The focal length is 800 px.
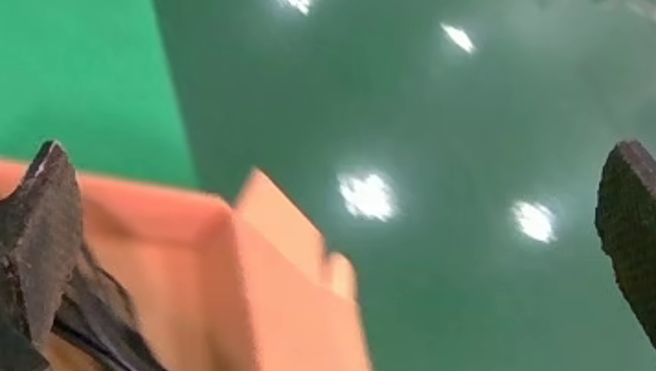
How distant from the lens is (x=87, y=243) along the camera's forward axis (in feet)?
1.79

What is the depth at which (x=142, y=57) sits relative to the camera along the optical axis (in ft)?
2.23

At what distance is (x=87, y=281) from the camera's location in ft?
1.72

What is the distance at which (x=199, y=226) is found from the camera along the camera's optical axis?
58.5 cm

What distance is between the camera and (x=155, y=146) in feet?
2.08

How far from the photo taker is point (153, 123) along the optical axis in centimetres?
64.5

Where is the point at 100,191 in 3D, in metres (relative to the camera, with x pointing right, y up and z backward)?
(-0.152, -0.004, -0.527)

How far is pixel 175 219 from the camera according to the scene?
22.46 inches

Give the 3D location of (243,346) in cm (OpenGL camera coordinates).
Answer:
(-5.7, -10.5, -54.0)

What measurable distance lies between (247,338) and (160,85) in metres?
0.25

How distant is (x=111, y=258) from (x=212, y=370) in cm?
10.2

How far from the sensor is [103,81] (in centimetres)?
63.8

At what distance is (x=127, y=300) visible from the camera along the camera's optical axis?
0.54m

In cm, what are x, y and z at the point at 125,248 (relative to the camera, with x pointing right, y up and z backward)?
(-14.3, -4.4, -56.2)
